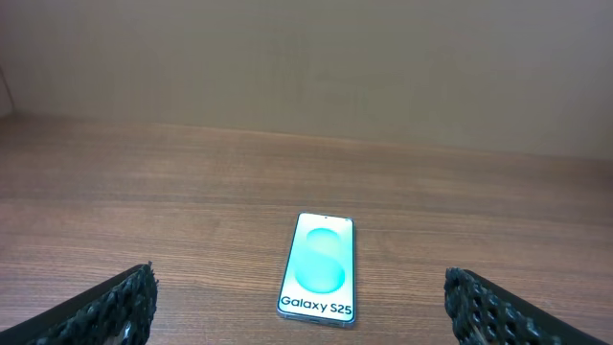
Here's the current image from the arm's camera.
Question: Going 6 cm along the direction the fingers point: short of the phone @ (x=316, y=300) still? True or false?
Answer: true

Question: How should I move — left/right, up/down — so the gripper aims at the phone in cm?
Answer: 0.9 cm right / 15.5 cm down

